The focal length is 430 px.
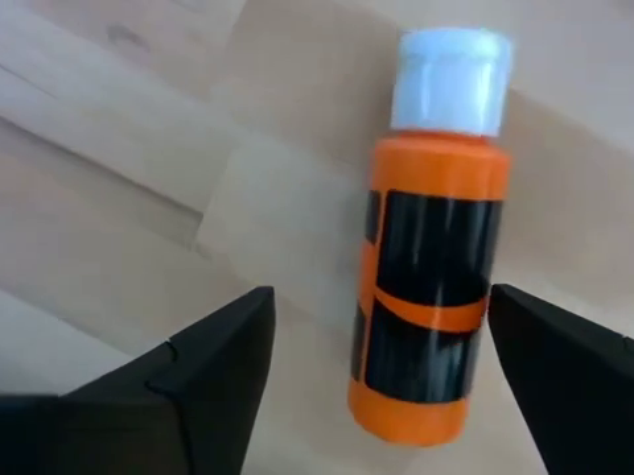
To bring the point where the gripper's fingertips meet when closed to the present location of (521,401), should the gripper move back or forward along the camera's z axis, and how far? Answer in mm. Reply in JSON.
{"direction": "back", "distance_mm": 18}

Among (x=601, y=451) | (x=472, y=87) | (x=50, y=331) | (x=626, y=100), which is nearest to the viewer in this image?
(x=601, y=451)

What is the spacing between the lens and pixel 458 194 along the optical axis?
0.307 ft

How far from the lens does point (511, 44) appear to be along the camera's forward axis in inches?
4.48

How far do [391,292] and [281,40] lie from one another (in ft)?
0.257

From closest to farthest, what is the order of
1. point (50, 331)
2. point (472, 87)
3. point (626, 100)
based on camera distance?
point (472, 87), point (626, 100), point (50, 331)

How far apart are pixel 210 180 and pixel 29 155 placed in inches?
2.35

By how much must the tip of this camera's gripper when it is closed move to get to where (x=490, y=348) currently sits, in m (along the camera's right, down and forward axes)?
(0.036, 0.018, 0.024)

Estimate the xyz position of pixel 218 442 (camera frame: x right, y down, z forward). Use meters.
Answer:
(-0.016, 0.034, 0.073)

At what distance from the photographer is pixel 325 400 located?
145 mm

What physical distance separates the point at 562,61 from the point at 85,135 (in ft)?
0.470

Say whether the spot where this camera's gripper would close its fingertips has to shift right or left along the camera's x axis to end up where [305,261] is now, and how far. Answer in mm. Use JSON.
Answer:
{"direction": "left", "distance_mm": 23}

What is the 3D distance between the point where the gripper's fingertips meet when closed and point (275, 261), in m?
0.045

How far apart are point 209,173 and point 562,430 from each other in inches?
4.44

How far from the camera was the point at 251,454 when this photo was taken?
0.506 ft

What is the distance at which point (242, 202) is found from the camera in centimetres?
13.5

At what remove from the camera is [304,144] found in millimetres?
129

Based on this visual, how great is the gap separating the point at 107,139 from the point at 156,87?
0.023 m

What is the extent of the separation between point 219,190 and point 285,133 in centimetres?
2.7

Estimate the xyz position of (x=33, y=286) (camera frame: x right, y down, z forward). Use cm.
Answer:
(-9.6, 1.7, 15.3)

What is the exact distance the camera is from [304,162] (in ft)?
0.426

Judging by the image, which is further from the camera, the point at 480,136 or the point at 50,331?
the point at 50,331

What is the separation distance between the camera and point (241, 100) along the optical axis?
0.424 ft

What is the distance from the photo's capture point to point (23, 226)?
14.9 centimetres

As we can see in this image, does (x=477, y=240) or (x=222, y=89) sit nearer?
(x=477, y=240)

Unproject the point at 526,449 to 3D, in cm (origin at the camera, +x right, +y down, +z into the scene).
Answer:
(7.0, 7.1, 13.7)
